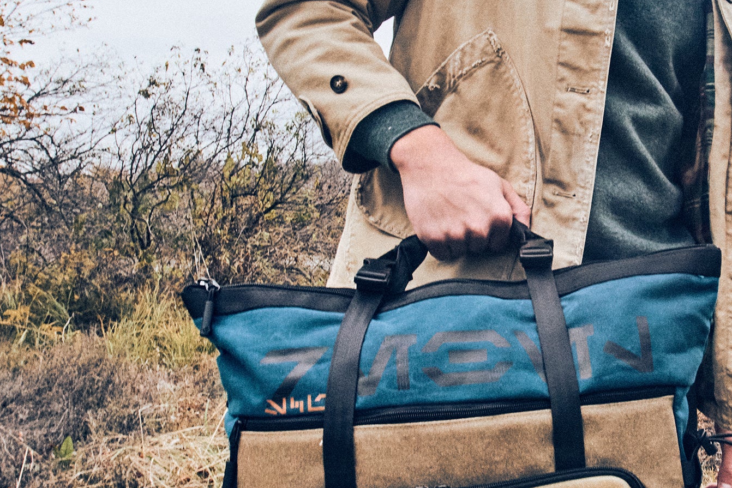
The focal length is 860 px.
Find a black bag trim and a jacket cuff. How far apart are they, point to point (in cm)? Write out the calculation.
Black bag trim: pixel (439, 289), depth ≈ 68.4 cm
Jacket cuff: pixel (381, 134), depth ≈ 71.8 cm
Difference in the image plane ≈ 14.0 cm
Depth difference = 71.8 - 68.4 = 3.4 cm
Straight-line distance = √(difference in the image plane² + depth difference²) = √(14.0² + 3.4²) = 14.4 cm
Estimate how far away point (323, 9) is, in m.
0.763
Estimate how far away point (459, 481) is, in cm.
64.3
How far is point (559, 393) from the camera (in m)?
0.644
